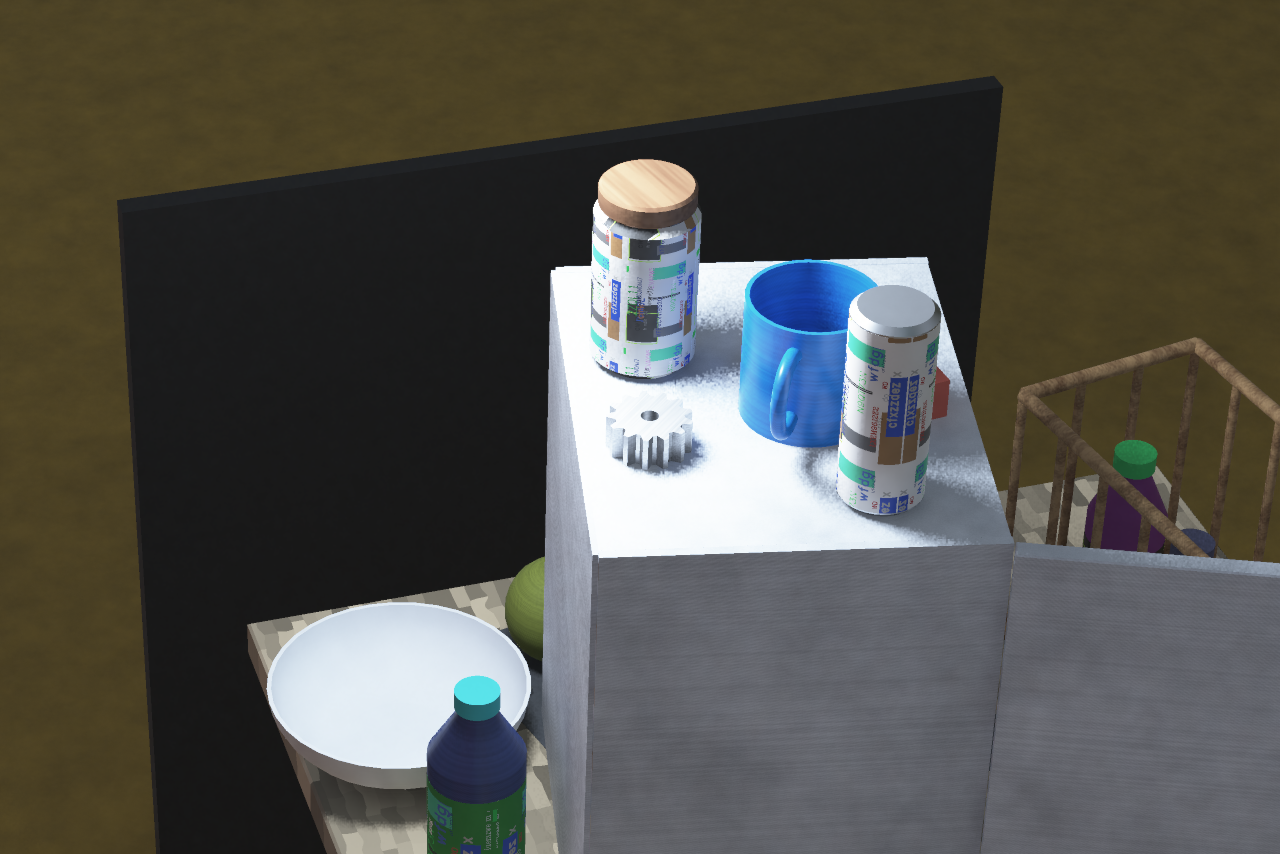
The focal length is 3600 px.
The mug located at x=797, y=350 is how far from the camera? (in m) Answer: ~2.15 meters.
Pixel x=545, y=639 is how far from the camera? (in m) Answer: ~2.50 meters.
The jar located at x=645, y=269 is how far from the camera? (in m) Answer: ~2.19 meters.
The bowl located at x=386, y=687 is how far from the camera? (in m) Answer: ~2.56 meters.
